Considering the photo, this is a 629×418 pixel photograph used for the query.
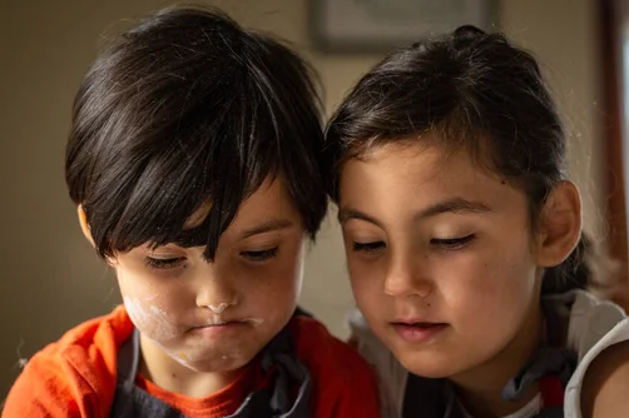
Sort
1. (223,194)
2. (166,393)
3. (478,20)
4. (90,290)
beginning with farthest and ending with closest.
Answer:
(478,20), (90,290), (166,393), (223,194)

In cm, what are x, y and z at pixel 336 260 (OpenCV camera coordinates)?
(6, 14, 225)

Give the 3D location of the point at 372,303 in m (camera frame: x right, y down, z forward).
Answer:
(0.06, 0.10, 0.93)

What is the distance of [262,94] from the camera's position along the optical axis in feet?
2.89

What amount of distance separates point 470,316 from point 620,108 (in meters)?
1.89

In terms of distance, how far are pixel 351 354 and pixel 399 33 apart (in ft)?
5.40

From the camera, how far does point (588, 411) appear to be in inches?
35.6

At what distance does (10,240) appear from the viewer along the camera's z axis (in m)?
2.22

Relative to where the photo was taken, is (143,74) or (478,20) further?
(478,20)

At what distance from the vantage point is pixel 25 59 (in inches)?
91.4

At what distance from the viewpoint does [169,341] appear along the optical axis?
35.3 inches

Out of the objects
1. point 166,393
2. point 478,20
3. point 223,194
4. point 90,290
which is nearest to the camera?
point 223,194

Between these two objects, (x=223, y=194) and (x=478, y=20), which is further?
(x=478, y=20)

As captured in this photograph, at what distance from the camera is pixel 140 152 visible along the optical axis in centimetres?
83

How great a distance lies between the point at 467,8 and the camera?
2.49 meters

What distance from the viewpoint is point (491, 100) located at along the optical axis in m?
0.91

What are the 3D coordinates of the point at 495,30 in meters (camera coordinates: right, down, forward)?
(0.23, -0.23, 1.07)

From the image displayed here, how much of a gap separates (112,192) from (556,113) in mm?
521

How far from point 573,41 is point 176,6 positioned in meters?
1.79

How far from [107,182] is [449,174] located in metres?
0.35

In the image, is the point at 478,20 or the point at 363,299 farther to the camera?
the point at 478,20

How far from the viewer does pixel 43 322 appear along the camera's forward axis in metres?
1.94

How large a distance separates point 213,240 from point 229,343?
127 mm
